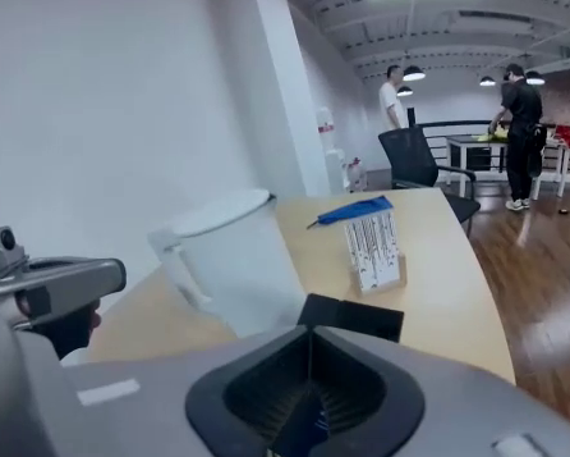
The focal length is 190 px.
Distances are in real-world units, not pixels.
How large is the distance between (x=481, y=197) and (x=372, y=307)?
9.622 feet

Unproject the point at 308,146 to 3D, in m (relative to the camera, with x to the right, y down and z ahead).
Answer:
(0.162, -0.598, 1.331)

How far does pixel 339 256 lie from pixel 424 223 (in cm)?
26.8

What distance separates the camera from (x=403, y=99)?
383.9cm

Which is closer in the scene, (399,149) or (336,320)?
(336,320)

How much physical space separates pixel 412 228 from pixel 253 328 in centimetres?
45.4

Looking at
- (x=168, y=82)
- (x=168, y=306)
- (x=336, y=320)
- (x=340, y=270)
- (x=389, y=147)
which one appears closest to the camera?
(x=336, y=320)

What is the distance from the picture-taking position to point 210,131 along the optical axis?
93.3cm

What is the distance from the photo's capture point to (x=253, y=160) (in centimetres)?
121.5

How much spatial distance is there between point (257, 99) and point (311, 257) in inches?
43.85

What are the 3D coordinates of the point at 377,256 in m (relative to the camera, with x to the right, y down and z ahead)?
(0.157, 0.048, 0.300)

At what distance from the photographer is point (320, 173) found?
1493 millimetres

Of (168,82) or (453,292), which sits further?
(168,82)

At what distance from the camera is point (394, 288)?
0.30 metres

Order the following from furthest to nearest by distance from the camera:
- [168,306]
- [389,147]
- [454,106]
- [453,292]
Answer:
[454,106], [389,147], [168,306], [453,292]

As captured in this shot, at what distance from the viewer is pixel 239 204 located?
0.753 feet

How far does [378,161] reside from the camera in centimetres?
488.1

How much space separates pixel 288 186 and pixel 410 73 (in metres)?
3.91

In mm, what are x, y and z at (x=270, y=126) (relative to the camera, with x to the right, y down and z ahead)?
(-106, -650, 1151)

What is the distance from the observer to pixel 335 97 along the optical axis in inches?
108.29

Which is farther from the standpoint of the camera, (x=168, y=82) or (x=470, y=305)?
(x=168, y=82)

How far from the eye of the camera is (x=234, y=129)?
1072mm

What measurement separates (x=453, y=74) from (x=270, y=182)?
18.375 feet
